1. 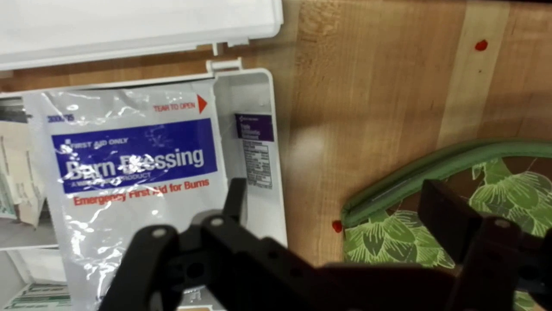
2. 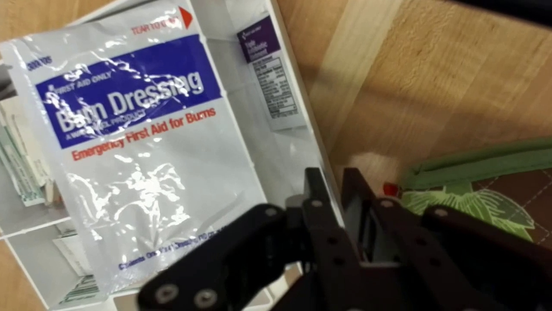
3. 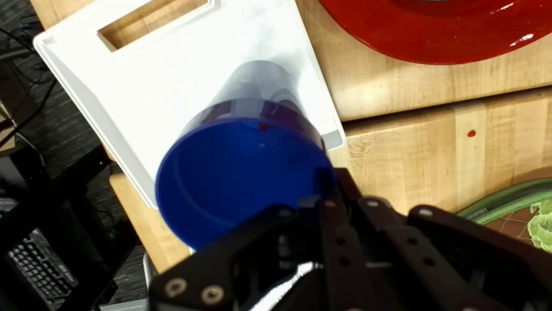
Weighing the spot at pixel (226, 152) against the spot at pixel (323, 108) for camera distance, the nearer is the spot at pixel (226, 152).
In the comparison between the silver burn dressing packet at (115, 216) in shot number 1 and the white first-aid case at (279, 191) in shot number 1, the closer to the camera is the silver burn dressing packet.
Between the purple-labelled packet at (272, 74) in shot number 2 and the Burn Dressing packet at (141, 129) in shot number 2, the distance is 0.077 m.
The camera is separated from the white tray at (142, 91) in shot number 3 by 0.325 m.
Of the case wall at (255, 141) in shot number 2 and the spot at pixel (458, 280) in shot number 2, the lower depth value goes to the spot at pixel (458, 280) in shot number 2.
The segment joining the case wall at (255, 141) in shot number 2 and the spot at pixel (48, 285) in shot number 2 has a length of 0.198 m.
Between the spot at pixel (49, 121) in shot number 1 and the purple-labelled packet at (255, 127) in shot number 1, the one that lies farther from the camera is the purple-labelled packet at (255, 127) in shot number 1.
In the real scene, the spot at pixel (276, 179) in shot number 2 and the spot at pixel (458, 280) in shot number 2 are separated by 0.124 m, point to point.
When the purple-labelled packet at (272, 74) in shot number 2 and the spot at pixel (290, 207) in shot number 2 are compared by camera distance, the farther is the purple-labelled packet at (272, 74) in shot number 2.
